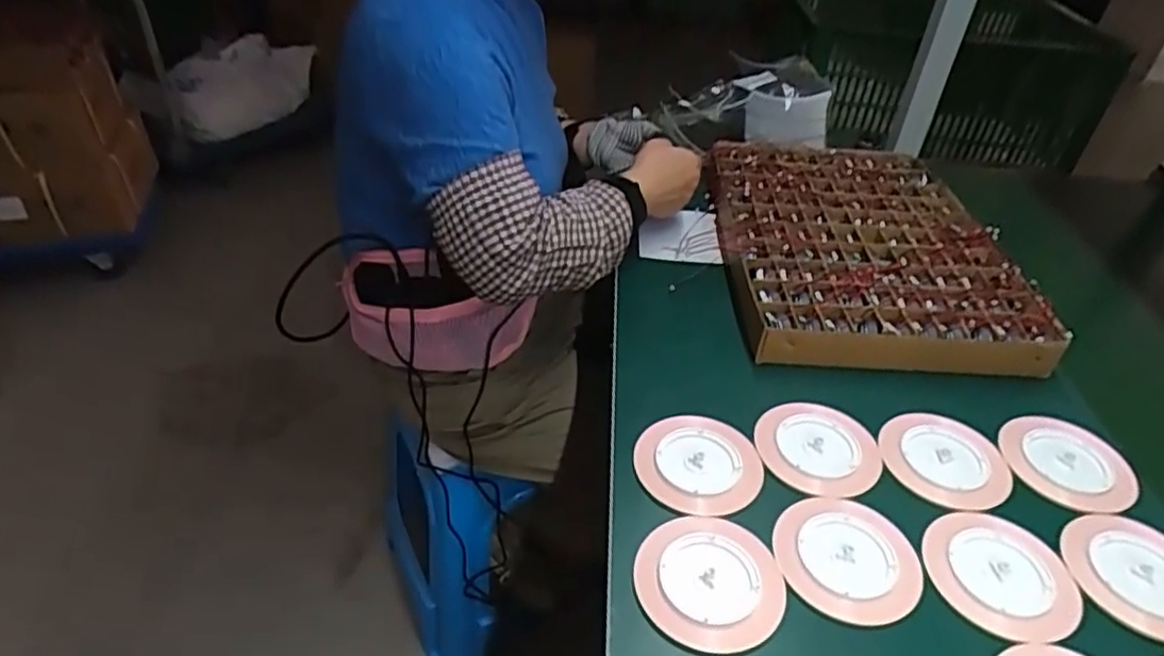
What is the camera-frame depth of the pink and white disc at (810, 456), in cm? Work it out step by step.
Edges: (753, 429), (882, 471)
Actual size across the line of sight ≈ 11.3 cm
Apparent size = sqrt((882 - 753)^2 + (471 - 429)^2) = 136 px
Focal length ≈ 700 px
Distance from the camera = focal length * actual size / apparent size = 700 * 11.3 / 136 = 58.2 cm
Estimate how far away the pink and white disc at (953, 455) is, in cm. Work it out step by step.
Edges: (880, 429), (1010, 494)
Actual size across the line of sight ≈ 12.0 cm
Apparent size = sqrt((1010 - 880)^2 + (494 - 429)^2) = 145 px
Distance from the camera = focal length * actual size / apparent size = 700 * 12.0 / 145 = 57.9 cm
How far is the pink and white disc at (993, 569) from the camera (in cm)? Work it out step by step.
Edges: (926, 527), (1078, 628)
Actual size across the line of sight ≈ 13.0 cm
Apparent size = sqrt((1078 - 926)^2 + (628 - 527)^2) = 182 px
Distance from the camera = focal length * actual size / apparent size = 700 * 13.0 / 182 = 50.0 cm
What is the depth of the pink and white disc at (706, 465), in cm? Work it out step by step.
Edges: (633, 465), (762, 465)
Actual size across the line of sight ≈ 10.4 cm
Apparent size = 762 - 633 = 129 px
Distance from the camera = focal length * actual size / apparent size = 700 * 10.4 / 129 = 56.4 cm
